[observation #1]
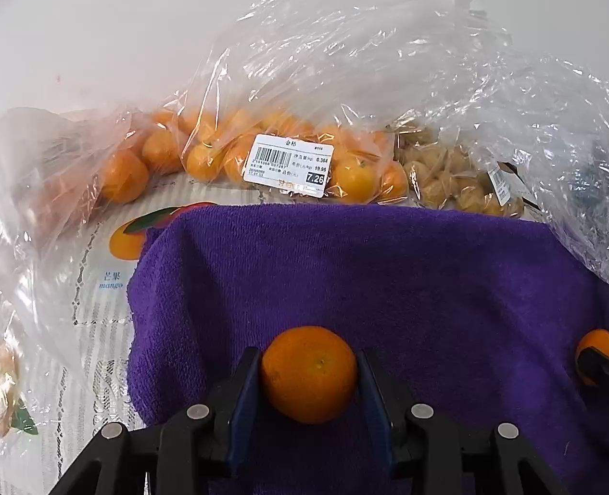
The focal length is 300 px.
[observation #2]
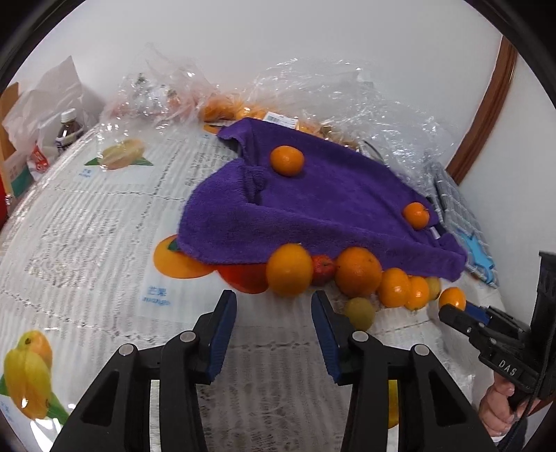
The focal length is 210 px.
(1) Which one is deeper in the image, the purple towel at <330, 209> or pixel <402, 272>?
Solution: The purple towel at <330, 209>
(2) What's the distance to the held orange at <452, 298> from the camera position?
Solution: ~14.8 centimeters
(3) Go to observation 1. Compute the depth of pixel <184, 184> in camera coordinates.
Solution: ~21.5 centimeters
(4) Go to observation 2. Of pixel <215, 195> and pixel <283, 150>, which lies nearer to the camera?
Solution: Pixel <215, 195>
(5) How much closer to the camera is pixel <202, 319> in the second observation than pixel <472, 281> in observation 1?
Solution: 8.4 centimeters
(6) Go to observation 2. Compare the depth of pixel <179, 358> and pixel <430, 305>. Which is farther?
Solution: Pixel <430, 305>
